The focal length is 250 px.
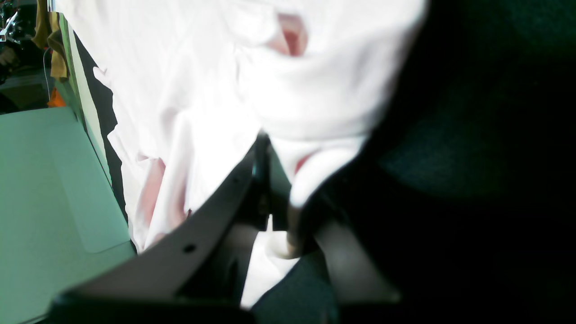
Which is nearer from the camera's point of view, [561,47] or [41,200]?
[561,47]

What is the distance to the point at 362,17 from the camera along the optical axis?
0.237 ft

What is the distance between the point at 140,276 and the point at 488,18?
0.331 ft

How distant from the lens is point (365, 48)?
0.235 ft

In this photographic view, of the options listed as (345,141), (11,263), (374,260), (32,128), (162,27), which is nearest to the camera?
(374,260)

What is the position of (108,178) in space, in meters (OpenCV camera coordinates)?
(-0.516, 0.048, 0.703)

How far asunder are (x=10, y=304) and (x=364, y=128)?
84.8 centimetres

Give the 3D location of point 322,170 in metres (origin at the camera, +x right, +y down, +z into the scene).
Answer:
(0.012, 0.003, 0.085)

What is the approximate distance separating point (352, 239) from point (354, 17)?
6.4cm

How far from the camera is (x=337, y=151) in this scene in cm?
8.5

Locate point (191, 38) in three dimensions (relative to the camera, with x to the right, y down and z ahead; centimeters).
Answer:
(-5.7, -7.3, 14.5)

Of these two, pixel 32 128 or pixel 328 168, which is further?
pixel 32 128

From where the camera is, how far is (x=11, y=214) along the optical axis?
2.038ft

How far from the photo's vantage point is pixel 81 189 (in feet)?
2.305

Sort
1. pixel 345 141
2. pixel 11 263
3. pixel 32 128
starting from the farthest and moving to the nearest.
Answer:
pixel 32 128 → pixel 11 263 → pixel 345 141

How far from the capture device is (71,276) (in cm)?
59.3

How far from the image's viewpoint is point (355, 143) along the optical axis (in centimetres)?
8.3

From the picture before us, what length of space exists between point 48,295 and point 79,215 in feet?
0.641

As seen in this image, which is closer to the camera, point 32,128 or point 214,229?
point 214,229

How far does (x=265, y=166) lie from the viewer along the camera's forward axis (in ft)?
0.306

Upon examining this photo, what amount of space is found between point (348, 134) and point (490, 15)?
0.047m

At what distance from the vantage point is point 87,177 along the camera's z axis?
28.51 inches
